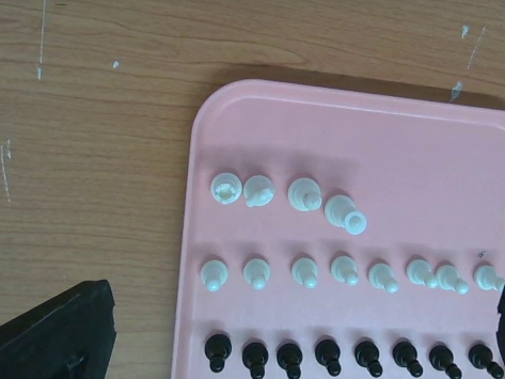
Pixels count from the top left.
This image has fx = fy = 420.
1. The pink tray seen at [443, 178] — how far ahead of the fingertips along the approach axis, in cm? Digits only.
16
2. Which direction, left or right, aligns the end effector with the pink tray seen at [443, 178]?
right
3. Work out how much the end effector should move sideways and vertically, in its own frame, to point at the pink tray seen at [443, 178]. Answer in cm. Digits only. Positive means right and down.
(9, 5)
